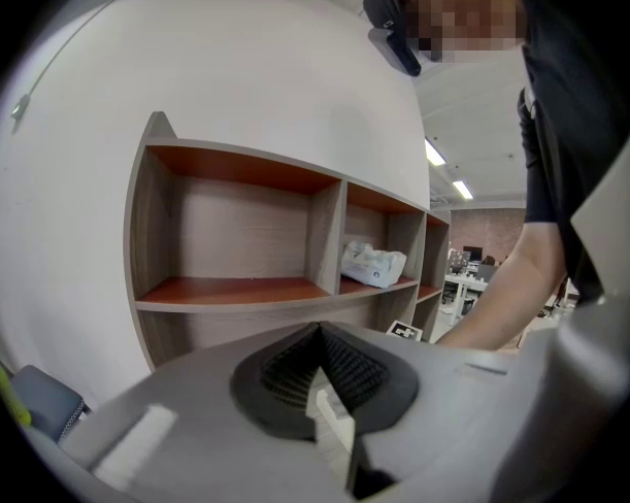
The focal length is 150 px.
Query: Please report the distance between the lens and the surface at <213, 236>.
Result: 27.4 cm
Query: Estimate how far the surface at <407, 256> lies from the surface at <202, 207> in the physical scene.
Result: 55.0 cm
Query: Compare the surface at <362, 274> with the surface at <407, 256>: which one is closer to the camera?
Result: the surface at <362, 274>
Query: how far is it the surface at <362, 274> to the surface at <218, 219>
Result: 33.1 cm
